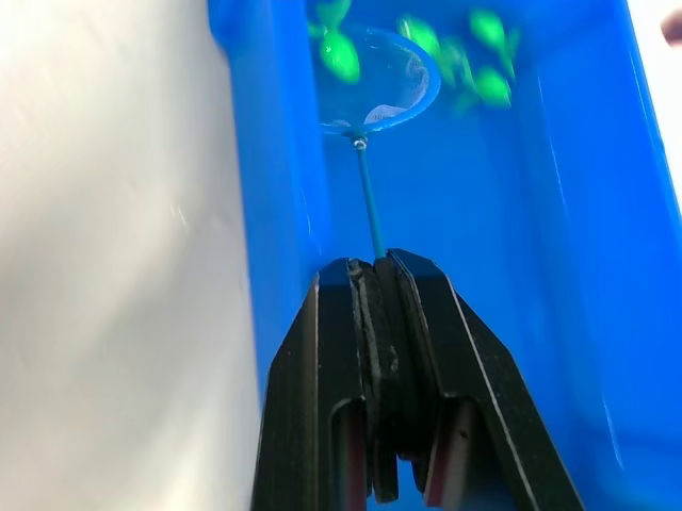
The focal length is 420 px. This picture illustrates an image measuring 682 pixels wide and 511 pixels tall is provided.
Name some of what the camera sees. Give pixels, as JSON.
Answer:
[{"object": "net", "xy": [383, 76]}]

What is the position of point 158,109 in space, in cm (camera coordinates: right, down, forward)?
(-7.0, -5.4, 15.8)

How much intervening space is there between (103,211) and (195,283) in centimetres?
3.9

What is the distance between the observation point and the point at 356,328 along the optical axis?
0.063 m

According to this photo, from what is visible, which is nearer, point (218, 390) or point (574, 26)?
point (218, 390)

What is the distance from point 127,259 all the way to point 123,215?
16 mm

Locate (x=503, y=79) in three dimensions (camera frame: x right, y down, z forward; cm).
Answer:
(9.1, -9.6, 23.0)

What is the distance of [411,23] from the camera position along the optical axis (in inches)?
7.95

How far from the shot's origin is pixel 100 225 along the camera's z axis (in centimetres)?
14.1

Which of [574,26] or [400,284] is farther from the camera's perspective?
[574,26]

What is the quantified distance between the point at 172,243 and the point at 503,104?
0.628ft

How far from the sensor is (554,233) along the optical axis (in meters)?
0.225

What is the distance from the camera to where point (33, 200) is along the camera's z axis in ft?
0.435

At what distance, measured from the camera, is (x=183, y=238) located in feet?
0.500

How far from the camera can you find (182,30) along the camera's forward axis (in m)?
0.168

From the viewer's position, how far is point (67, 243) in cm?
13.4

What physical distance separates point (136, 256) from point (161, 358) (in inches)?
1.42
